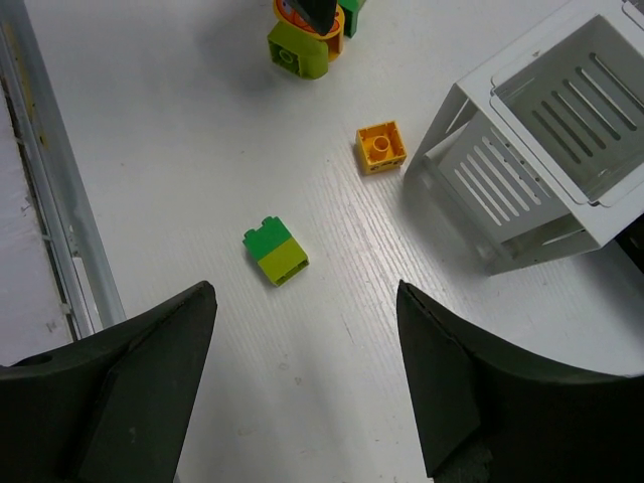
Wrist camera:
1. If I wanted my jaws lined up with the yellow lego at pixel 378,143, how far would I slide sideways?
2.0 in right
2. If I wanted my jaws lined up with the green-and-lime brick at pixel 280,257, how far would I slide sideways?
1.0 in left
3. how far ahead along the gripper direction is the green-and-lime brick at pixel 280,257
About 3.6 in
